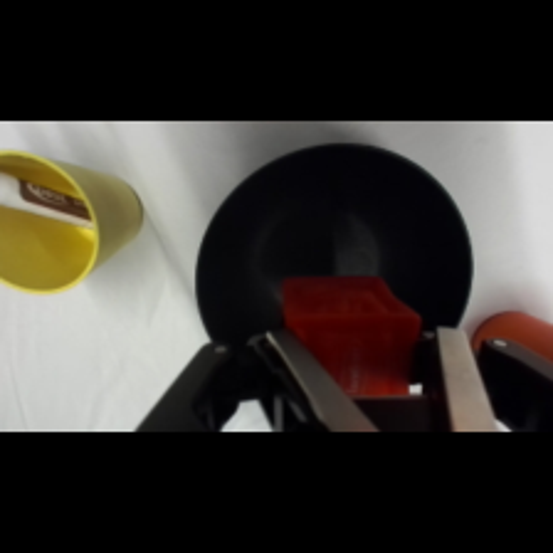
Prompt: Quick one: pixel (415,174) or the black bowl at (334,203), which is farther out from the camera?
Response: Looks like the black bowl at (334,203).

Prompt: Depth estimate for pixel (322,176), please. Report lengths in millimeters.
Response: It's 209 mm away.

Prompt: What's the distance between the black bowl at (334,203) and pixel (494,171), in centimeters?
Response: Approximately 12.4 cm.

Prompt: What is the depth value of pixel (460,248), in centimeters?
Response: I'd say 18.7 cm.

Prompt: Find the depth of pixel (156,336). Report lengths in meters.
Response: Somewhere near 0.275 m.

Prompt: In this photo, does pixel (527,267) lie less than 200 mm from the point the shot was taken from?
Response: no

